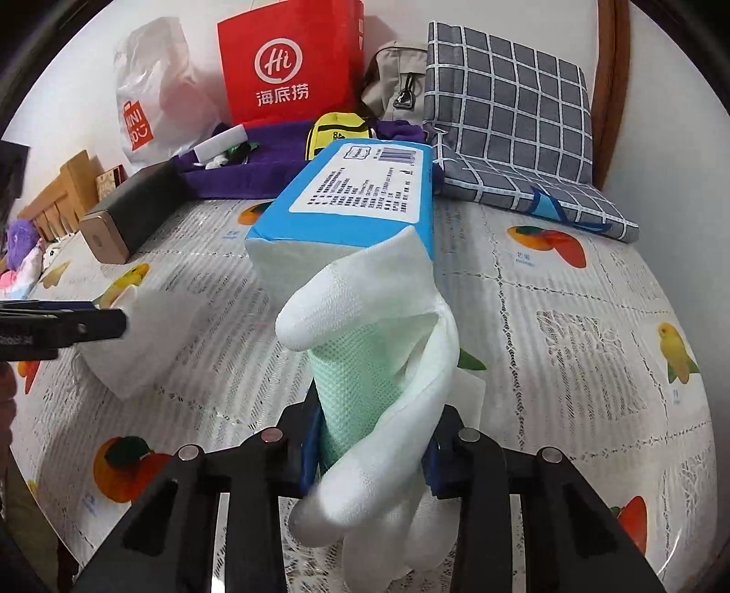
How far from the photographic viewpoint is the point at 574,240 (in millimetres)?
217

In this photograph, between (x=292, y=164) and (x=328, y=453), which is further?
(x=292, y=164)

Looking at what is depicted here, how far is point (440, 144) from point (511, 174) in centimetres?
9.1

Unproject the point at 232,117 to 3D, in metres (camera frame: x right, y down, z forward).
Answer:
(-0.254, -0.355, 0.378)

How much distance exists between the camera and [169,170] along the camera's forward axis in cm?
23.4

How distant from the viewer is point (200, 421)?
0.11m

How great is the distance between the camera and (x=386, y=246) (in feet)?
0.30

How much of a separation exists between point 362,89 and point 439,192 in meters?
0.30

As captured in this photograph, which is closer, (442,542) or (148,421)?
(442,542)

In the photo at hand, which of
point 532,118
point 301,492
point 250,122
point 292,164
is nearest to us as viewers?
point 301,492

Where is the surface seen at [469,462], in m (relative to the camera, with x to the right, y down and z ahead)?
(0.027, 0.042, 0.066)

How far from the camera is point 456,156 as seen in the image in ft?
0.88

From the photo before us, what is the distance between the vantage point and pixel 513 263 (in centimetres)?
19.0

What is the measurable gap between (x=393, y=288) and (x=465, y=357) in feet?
0.23

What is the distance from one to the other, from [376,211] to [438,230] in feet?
0.34

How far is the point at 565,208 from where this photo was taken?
22.3cm

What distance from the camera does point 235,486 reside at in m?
0.05

